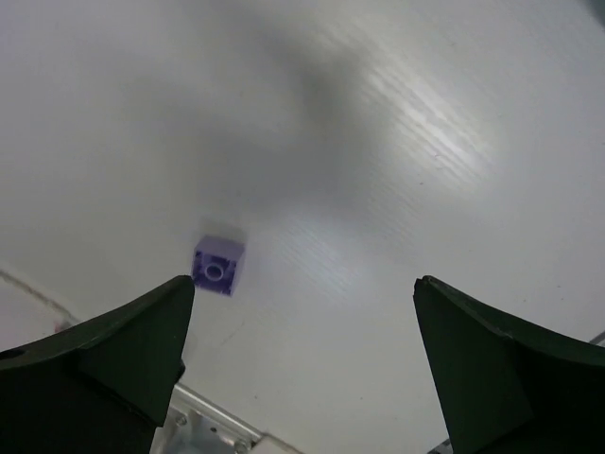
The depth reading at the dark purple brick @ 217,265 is 25.5 centimeters.
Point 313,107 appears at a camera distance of 22.8 centimeters.
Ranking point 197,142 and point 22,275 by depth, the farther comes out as point 22,275.
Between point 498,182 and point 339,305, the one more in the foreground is point 498,182.
